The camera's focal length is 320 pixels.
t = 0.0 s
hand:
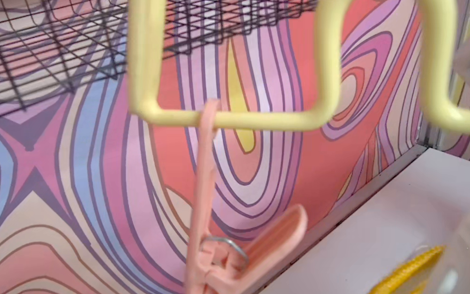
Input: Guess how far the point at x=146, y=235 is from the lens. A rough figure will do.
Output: 0.35 metres.
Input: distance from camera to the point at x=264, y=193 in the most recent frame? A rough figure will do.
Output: 0.46 metres.
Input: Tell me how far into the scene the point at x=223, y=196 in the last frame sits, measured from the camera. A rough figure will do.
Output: 0.41 metres.
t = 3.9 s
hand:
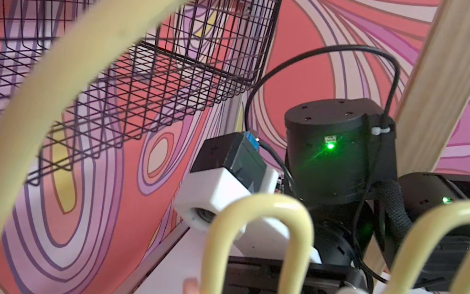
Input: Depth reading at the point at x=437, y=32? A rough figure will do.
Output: 0.25 metres.
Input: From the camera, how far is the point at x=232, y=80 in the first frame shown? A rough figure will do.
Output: 0.36 metres.
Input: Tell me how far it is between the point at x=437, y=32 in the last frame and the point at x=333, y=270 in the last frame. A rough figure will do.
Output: 0.18 metres.
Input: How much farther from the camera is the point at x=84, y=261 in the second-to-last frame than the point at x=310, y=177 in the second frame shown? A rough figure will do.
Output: 0.07 metres.
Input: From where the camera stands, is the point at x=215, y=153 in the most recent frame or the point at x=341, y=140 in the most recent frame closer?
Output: The point at x=215, y=153 in the most recent frame.
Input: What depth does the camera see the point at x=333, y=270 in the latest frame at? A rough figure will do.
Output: 0.20 metres.
